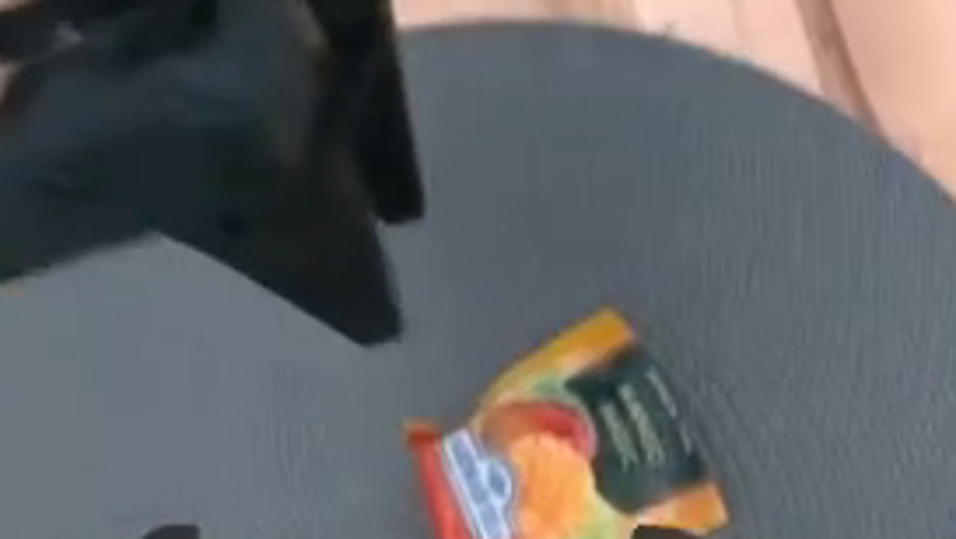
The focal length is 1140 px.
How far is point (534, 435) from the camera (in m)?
0.320
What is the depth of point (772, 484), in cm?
29.5
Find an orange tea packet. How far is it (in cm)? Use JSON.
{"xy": [565, 467], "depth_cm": 31.4}
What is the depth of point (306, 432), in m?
0.349
